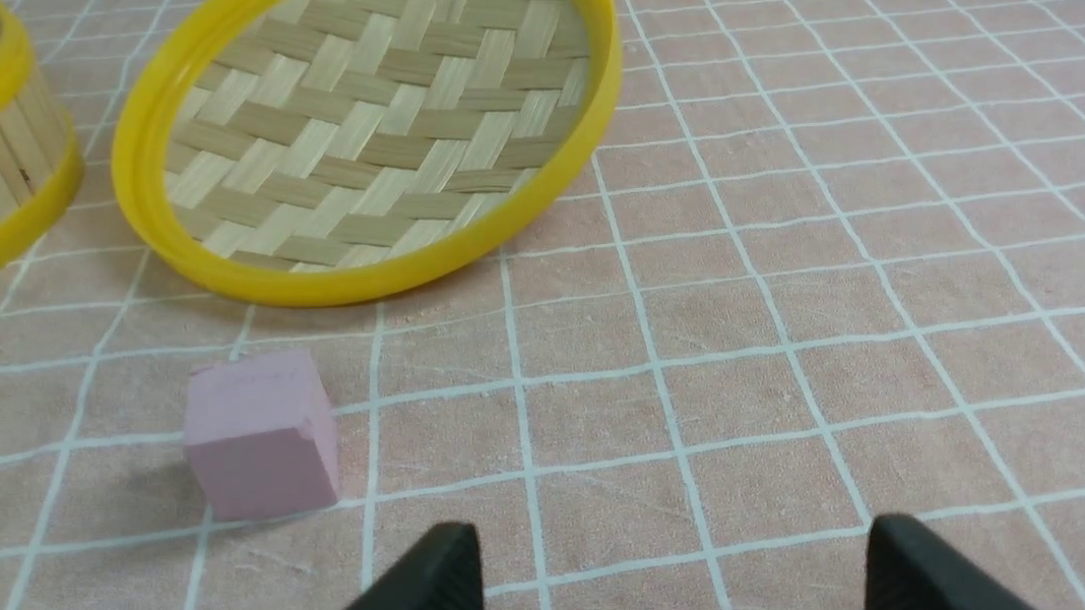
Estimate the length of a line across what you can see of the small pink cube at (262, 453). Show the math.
Actual size ≈ 4.8 cm
Endpoints: (244, 359), (275, 517)
Size in the image = √((275 - 244)² + (517 - 359)²) = 161 px
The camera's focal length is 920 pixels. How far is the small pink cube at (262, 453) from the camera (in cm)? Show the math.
Depth = focal length × actual size / size in the image = 920 × 4.8 / 161 = 27.4 cm
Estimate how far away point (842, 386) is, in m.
0.31
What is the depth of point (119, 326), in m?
0.35
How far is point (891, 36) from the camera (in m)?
0.52
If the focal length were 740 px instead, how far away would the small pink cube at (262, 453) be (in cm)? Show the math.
Depth = focal length × actual size / size in the image = 740 × 4.8 / 161 = 22.1 cm
